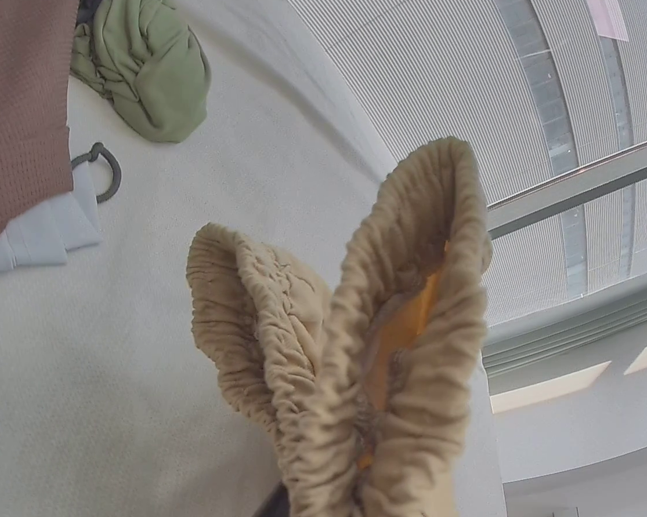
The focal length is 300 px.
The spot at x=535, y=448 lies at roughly 54 inches from the camera.
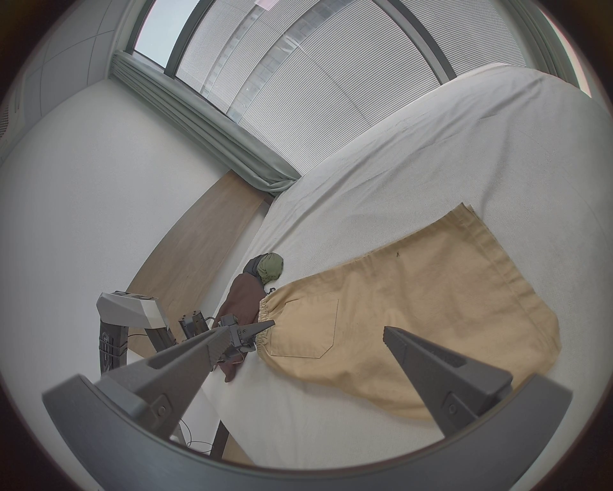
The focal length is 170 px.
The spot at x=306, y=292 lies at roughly 14 inches from the camera.
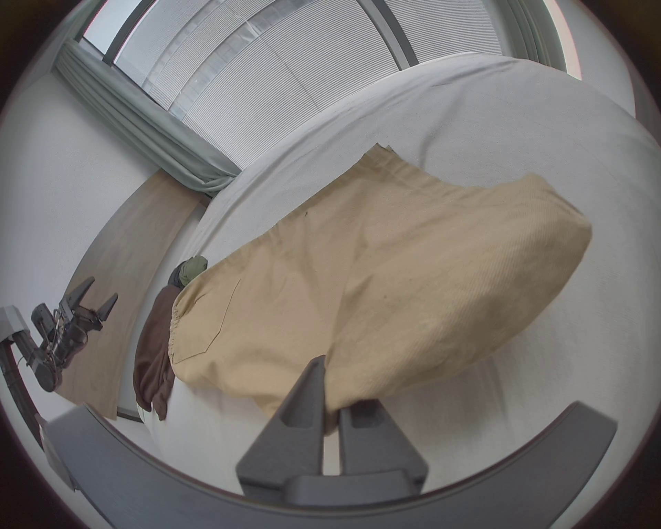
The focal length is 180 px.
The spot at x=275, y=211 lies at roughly 13 inches from the camera.
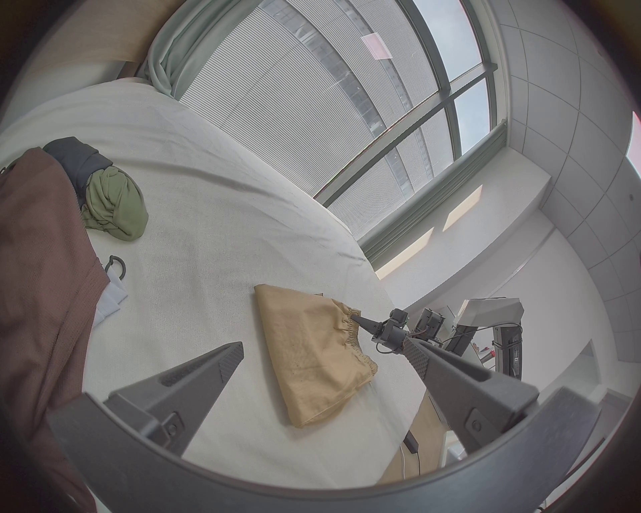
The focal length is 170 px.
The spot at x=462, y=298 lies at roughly 78 inches from the camera.
